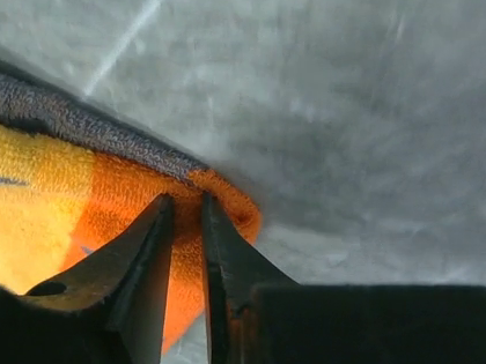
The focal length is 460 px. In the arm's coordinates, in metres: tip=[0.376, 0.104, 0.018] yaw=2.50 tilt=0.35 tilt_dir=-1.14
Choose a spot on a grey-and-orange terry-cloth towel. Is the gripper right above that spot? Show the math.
Grey-and-orange terry-cloth towel: at (1, 203)
Where the gripper would land: (186, 205)
Offset right in the image ~ -0.065 m
Offset up in the image ~ -0.008 m
Image right, in the arm's axes = (cos(yaw), sin(yaw)) = (cos(2.50), sin(2.50)) = (-0.801, 0.598)
Image up, in the arm's axes = (-sin(yaw), cos(yaw)) = (-0.598, -0.801)
Move = offset right * image right + offset up * image up = -0.065 * (-0.801, 0.598) + (-0.008) * (-0.598, -0.801) = (0.057, -0.032) m
New position = tip + move = (0.376, 0.104) + (0.057, -0.032) = (0.433, 0.072) m
Distance to move = sqrt(0.057**2 + (-0.032)**2) = 0.065 m
Lined up (within 0.02 m)? 0.065 >= 0.02, so no
